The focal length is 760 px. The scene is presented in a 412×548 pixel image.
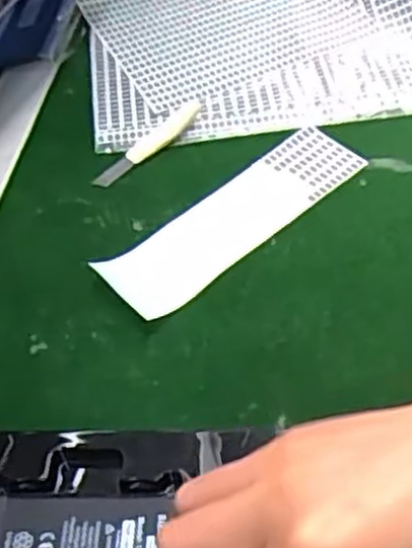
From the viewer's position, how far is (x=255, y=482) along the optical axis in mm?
279

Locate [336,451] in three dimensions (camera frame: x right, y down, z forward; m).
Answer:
(0.049, 0.066, 0.275)

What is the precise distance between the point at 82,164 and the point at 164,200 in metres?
0.063

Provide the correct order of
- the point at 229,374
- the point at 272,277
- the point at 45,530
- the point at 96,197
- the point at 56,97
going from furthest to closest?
the point at 56,97
the point at 96,197
the point at 272,277
the point at 229,374
the point at 45,530

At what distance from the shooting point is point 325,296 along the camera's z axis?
1.357ft

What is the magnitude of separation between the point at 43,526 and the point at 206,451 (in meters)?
0.079

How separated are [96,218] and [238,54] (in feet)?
0.599

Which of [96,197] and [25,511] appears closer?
[25,511]

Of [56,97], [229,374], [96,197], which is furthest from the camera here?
[56,97]

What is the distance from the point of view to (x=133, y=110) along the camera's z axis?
1.715 ft

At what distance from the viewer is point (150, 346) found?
0.399m

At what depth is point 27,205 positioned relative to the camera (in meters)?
0.468

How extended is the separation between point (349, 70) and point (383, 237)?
0.159 m

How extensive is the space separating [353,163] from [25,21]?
276mm

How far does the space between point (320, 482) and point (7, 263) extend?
0.247 metres

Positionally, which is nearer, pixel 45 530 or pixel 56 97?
pixel 45 530

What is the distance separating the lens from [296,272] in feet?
1.397

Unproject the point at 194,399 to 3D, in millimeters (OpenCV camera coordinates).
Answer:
(-6, 63, 377)

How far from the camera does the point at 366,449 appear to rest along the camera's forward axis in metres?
0.275

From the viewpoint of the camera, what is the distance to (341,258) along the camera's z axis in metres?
0.431

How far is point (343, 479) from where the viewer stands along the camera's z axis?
0.262m

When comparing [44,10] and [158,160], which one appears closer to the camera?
[158,160]

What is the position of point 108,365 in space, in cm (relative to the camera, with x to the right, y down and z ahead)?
(-5.0, 4.8, 39.4)
